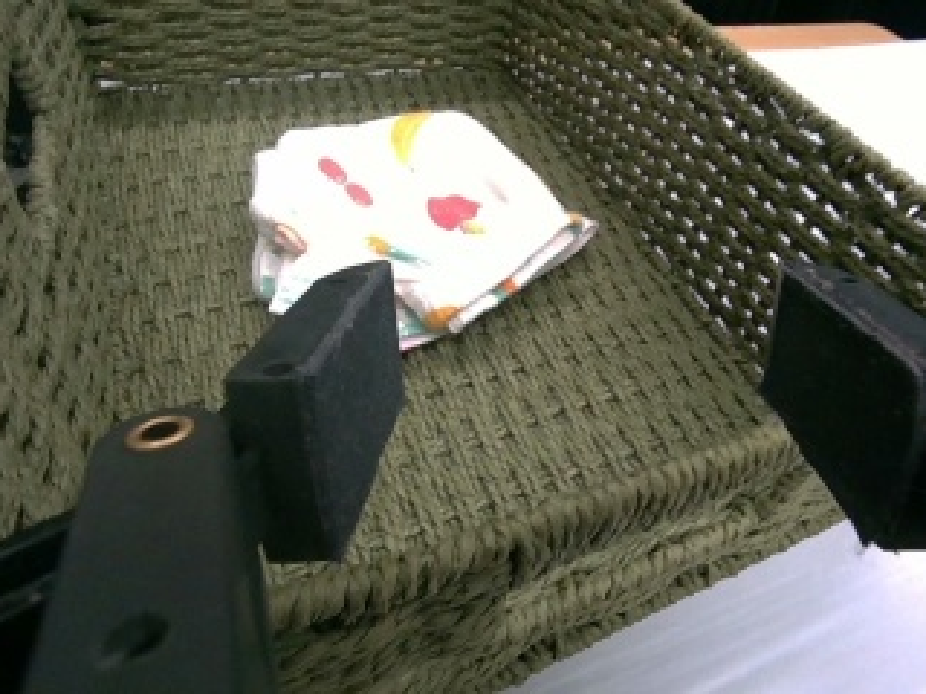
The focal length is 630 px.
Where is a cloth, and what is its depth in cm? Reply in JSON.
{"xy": [406, 189], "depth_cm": 31.7}
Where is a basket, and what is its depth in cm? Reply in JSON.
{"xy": [528, 467], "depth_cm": 24.0}
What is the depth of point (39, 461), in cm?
13.9
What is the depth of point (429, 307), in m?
0.253
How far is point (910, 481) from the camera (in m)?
0.080
